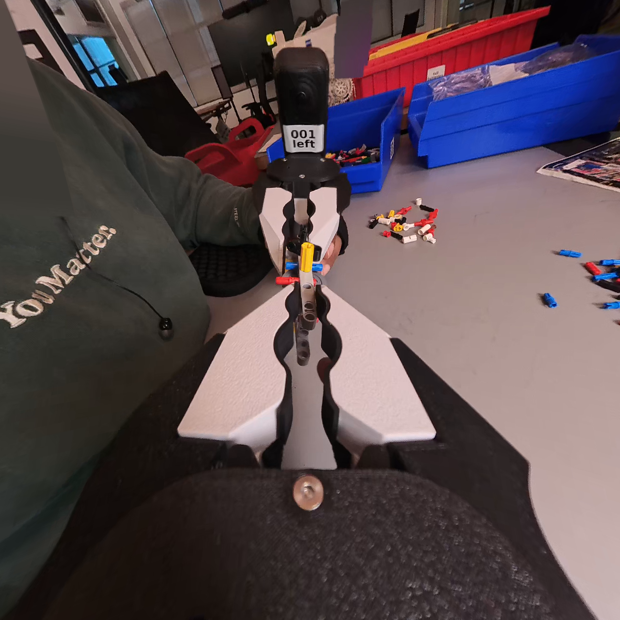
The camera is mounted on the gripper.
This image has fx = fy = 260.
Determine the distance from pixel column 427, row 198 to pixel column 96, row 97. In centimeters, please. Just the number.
44.6
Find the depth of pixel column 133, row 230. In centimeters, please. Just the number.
26.5
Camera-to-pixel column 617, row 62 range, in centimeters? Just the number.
34.2
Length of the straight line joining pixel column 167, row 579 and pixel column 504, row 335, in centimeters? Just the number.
25.4
